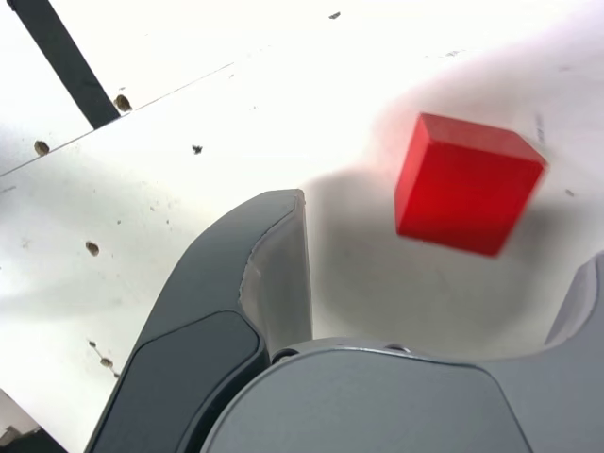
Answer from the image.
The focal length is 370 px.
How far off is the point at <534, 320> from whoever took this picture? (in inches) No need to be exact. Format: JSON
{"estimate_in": 8}
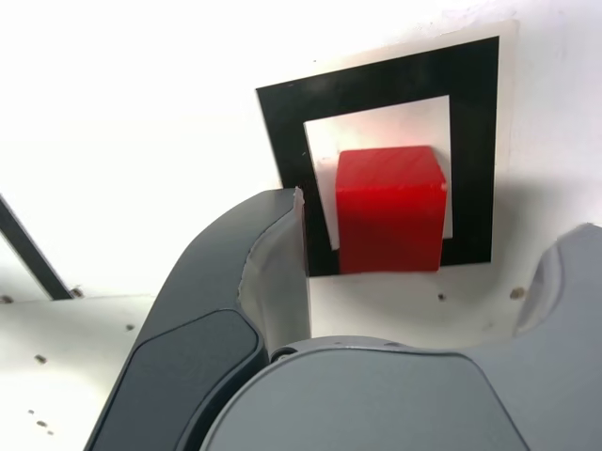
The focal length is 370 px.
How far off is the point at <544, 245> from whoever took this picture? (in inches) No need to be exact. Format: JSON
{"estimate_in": 7}
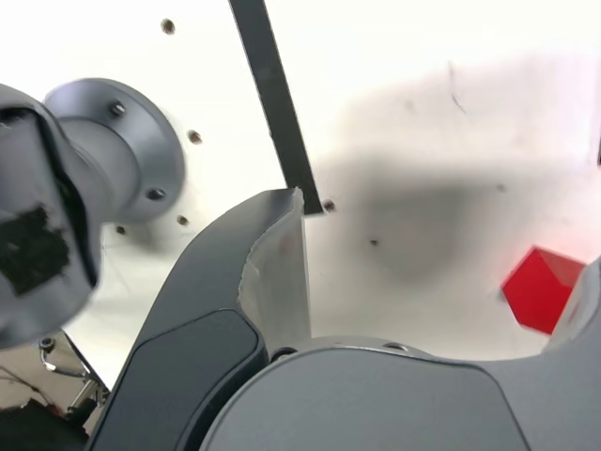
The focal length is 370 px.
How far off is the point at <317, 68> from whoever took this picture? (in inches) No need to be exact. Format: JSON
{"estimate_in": 8}
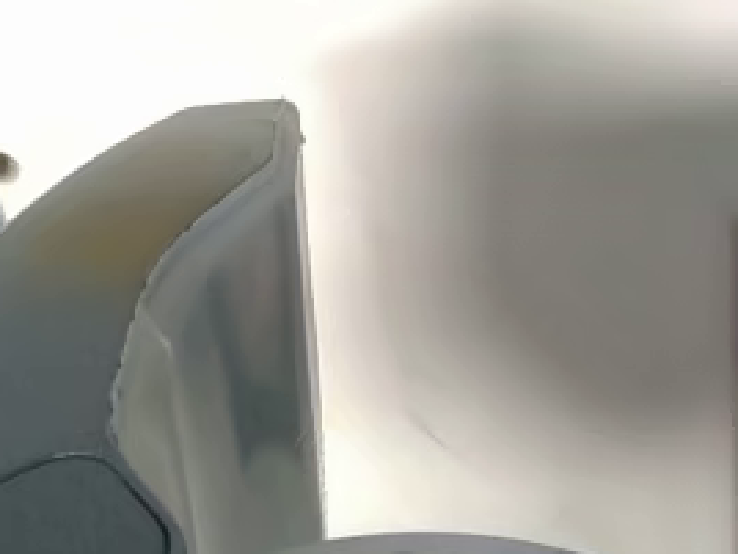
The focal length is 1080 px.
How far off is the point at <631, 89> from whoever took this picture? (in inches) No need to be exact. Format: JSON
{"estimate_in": 9}
